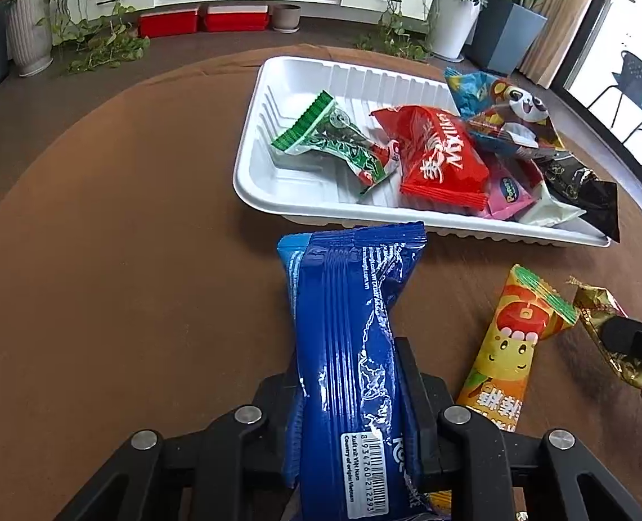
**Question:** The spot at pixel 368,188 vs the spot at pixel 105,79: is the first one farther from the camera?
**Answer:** no

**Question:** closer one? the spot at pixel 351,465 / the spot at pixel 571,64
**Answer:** the spot at pixel 351,465

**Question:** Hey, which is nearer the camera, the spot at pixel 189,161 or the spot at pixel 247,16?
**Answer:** the spot at pixel 189,161

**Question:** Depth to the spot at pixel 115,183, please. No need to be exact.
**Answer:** 19 cm

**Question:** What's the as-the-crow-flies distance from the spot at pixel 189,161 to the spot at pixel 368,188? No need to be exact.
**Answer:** 12 cm

